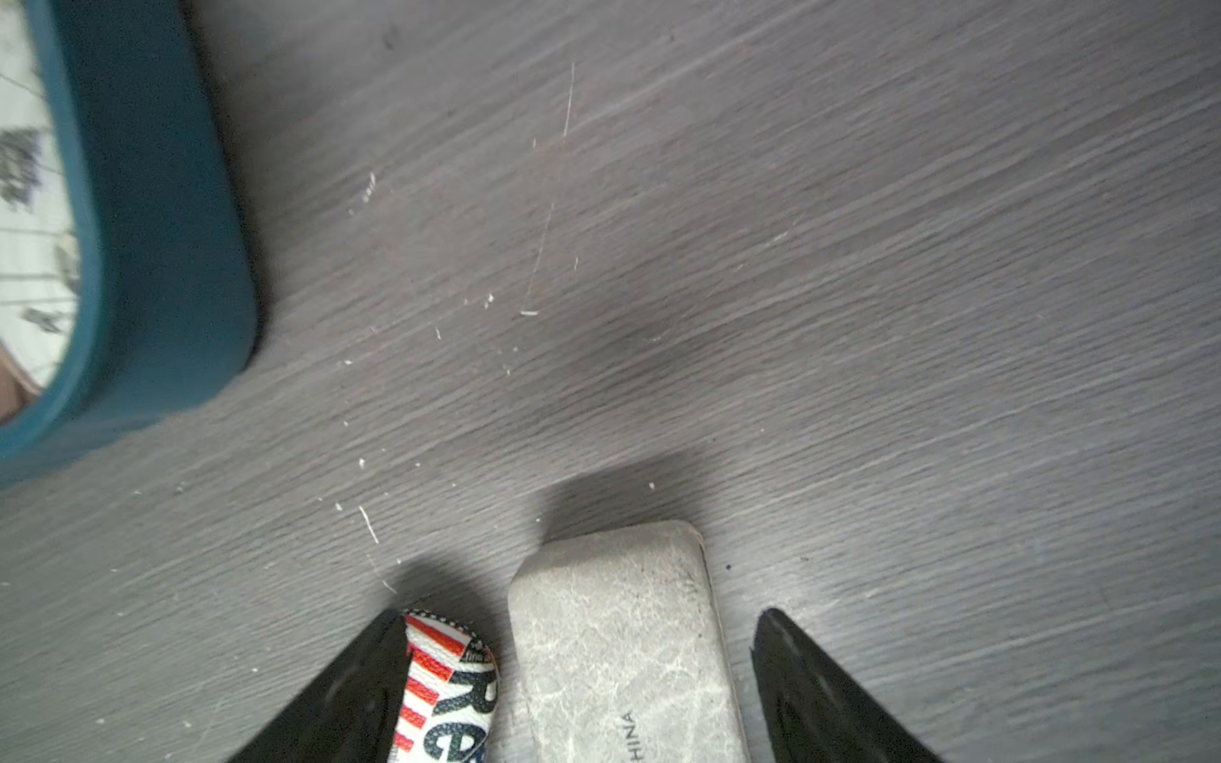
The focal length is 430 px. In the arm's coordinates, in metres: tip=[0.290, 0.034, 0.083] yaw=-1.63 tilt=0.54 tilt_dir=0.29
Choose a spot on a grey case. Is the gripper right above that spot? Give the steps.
Grey case: at (622, 662)
Spot straight below the gripper: (616, 563)
Offset right in the picture ≈ 0.002 m
Offset up in the picture ≈ -0.028 m
Picture right, in the arm's axes = (cos(yaw), sin(yaw)) = (cos(-1.63), sin(-1.63)) = (-0.059, -0.998)
Picture up, in the arm's axes = (-sin(yaw), cos(yaw)) = (0.998, -0.059)
Move = offset right × picture right + offset up × picture up = 0.002 × (-0.059, -0.998) + (-0.028) × (0.998, -0.059) = (-0.028, 0.000) m
Goal = tip + move = (0.290, 0.034) + (-0.028, 0.000) = (0.262, 0.034) m
Distance to move = √((-0.028)² + 0.000²) = 0.028 m
Lined up (within 0.02 m)? 0.028 ≥ 0.02, so no
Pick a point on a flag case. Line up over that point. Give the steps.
Flag case: at (449, 680)
Spot straight below the gripper: (616, 563)
Offset right in the picture ≈ -0.060 m
Offset up in the picture ≈ -0.045 m
Picture right, in the arm's axes = (cos(yaw), sin(yaw)) = (cos(-1.63), sin(-1.63)) = (-0.059, -0.998)
Picture up, in the arm's axes = (-sin(yaw), cos(yaw)) = (0.998, -0.059)
Move = offset right × picture right + offset up × picture up = -0.060 × (-0.059, -0.998) + (-0.045) × (0.998, -0.059) = (-0.041, 0.063) m
Goal = tip + move = (0.290, 0.034) + (-0.041, 0.063) = (0.249, 0.097) m
Distance to move = √((-0.041)² + 0.063²) = 0.075 m
Lined up before the move (within 0.02 m)? 0.075 ≥ 0.02, so no
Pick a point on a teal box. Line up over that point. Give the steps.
Teal box: at (166, 263)
Spot straight below the gripper: (616, 563)
Offset right in the picture ≈ -0.148 m
Offset up in the picture ≈ 0.089 m
Picture right, in the arm's axes = (cos(yaw), sin(yaw)) = (cos(-1.63), sin(-1.63)) = (-0.059, -0.998)
Picture up, in the arm's axes = (-sin(yaw), cos(yaw)) = (0.998, -0.059)
Move = offset right × picture right + offset up × picture up = -0.148 × (-0.059, -0.998) + 0.089 × (0.998, -0.059) = (0.098, 0.142) m
Goal = tip + move = (0.290, 0.034) + (0.098, 0.142) = (0.388, 0.176) m
Distance to move = √(0.098² + 0.142²) = 0.173 m
Lined up before the move (within 0.02 m)? 0.173 ≥ 0.02, so no
